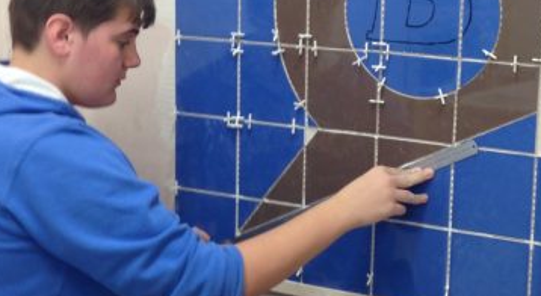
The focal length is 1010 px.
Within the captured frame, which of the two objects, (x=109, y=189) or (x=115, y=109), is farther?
(x=115, y=109)

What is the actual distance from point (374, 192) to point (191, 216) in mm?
406

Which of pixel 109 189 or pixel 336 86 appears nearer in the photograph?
pixel 109 189

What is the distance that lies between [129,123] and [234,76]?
25cm

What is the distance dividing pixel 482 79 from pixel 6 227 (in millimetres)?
668

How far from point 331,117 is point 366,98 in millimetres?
67

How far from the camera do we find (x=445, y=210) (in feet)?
4.81

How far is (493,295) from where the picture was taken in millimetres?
1449

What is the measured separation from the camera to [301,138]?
5.14 ft

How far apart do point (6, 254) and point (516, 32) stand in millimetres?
736

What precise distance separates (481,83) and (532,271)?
27 cm

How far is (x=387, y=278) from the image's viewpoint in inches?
60.5

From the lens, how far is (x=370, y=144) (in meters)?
1.50

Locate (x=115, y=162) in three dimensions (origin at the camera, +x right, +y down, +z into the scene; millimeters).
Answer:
(-198, 18, 1318)

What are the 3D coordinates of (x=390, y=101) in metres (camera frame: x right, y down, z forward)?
(0.18, -0.07, 1.48)

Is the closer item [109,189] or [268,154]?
[109,189]

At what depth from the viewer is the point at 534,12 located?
135 cm

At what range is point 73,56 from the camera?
4.55 ft

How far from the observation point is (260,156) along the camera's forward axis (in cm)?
162

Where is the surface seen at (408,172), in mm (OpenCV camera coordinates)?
(201, 36, 1467)

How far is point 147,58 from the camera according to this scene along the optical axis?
1726 mm
